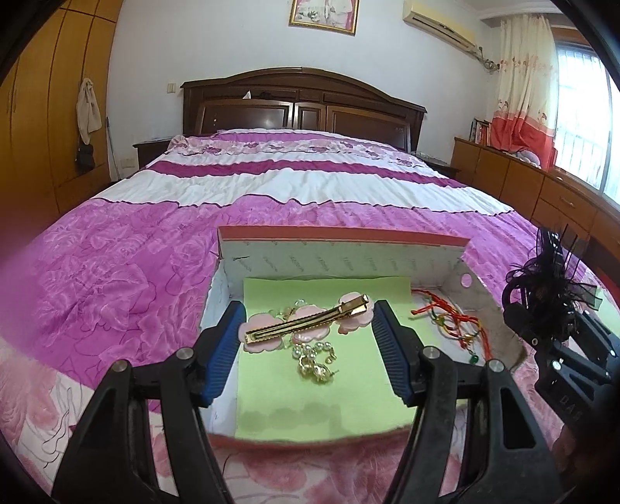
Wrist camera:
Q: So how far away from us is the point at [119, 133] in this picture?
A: 148.1 centimetres
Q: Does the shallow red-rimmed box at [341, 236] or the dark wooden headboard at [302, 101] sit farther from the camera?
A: the dark wooden headboard
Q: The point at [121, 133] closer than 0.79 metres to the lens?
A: no
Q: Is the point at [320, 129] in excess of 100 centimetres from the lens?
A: yes
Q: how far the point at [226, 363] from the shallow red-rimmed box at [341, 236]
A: 15.8 centimetres
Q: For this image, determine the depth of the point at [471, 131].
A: 183.1 centimetres
